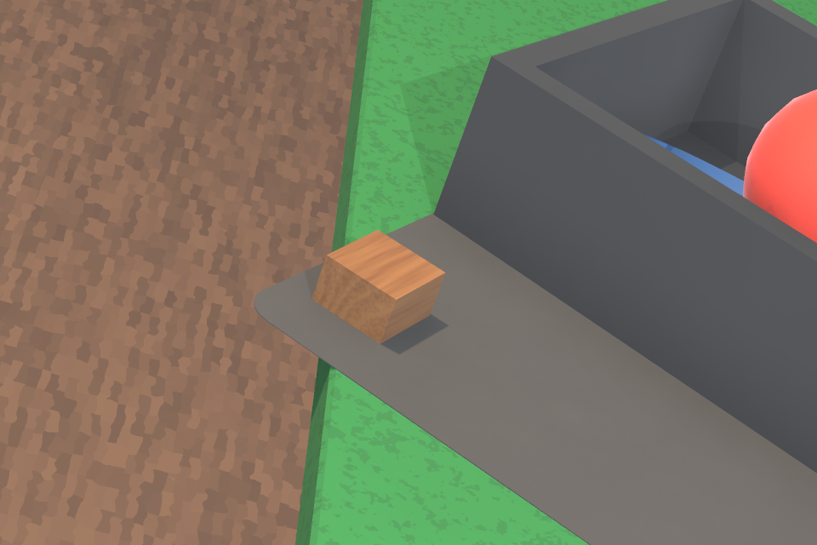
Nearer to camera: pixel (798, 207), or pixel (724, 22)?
Should be pixel (798, 207).
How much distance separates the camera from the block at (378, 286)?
Depth: 848 mm.
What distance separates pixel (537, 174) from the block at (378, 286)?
Estimated: 100 mm.
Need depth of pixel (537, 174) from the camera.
Estimated at 914 mm.
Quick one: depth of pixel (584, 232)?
That's 908 mm.
